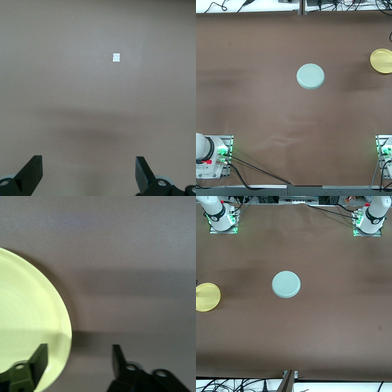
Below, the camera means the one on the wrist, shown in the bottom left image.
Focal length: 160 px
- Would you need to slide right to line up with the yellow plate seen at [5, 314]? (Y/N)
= N
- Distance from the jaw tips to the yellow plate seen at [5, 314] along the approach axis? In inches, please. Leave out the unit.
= 0.4
